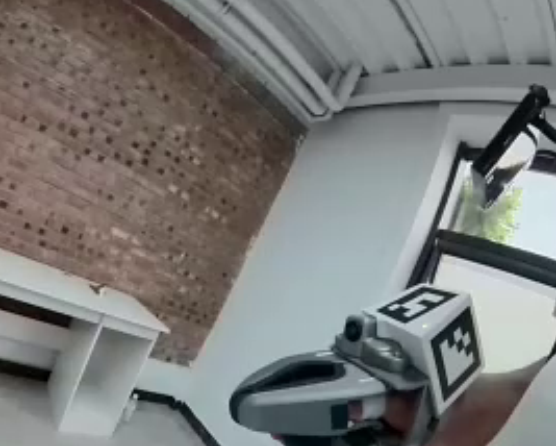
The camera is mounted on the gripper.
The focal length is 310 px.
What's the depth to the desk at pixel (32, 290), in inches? 38.6 inches
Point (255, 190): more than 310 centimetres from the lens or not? no
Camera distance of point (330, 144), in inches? 102.3 inches
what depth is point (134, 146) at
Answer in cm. 183.1 centimetres
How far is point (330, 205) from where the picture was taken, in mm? 2309 millimetres
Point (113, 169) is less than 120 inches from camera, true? yes
